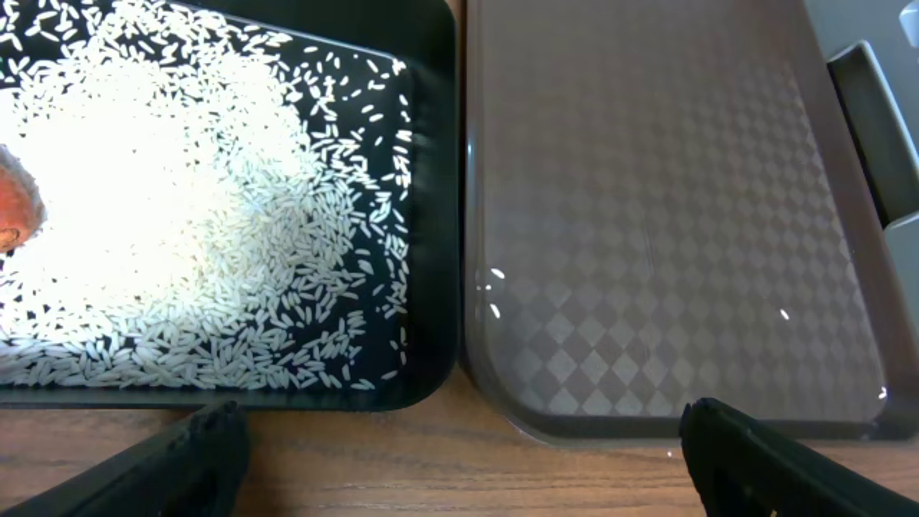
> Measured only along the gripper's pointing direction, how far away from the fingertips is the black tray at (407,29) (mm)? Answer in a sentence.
The approach depth from the fingertips to the black tray at (407,29) is about 187 mm.
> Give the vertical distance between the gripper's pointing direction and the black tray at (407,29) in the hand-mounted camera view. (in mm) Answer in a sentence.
In tool coordinates, the vertical delta from the gripper's pointing axis to the black tray at (407,29) is 73 mm up.
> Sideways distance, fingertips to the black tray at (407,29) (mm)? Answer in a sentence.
The off-center distance of the black tray at (407,29) from the gripper centerline is 28 mm to the left.
